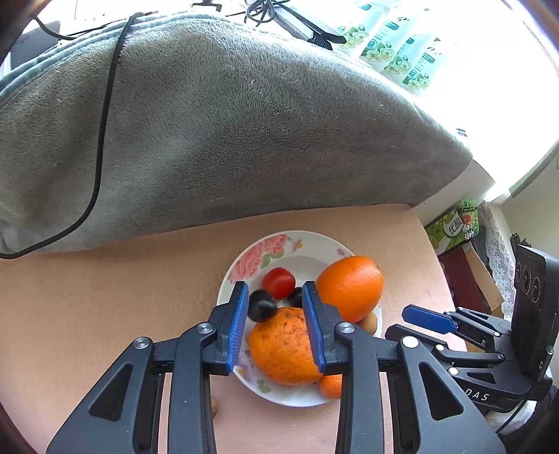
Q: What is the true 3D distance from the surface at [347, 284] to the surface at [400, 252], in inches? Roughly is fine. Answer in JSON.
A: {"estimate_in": 6}
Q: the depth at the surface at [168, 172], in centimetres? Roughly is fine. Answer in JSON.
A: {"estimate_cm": 10}
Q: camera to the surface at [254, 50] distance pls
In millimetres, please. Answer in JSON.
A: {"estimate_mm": 69}
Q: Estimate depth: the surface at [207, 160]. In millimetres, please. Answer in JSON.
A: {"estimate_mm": 104}
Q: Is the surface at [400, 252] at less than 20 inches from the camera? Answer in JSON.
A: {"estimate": true}
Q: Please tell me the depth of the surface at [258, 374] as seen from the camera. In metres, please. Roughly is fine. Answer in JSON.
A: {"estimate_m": 0.13}
